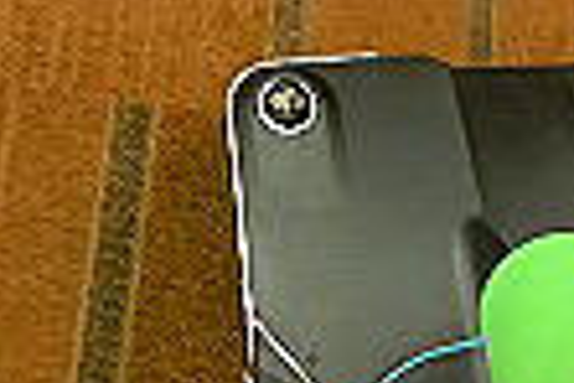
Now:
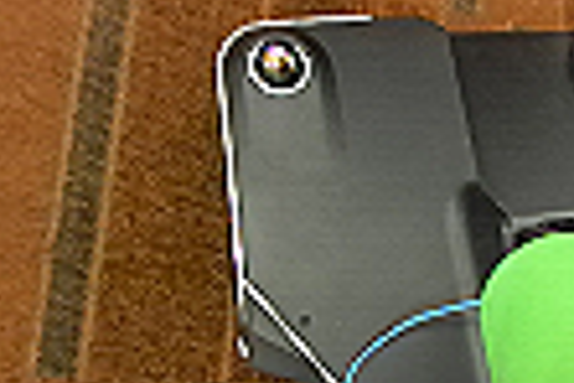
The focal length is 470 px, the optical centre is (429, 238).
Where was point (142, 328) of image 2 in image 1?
out of view
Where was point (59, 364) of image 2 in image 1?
out of view
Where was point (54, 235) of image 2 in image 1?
out of view
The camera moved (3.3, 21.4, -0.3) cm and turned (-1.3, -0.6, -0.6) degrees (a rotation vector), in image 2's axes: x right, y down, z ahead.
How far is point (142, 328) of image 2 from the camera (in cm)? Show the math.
Same point in image 1: out of view, so can't triangulate
Depth by eye: about 61.4 cm
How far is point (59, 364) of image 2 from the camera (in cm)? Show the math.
Same point in image 1: out of view, so can't triangulate
Depth by eye: about 58.8 cm
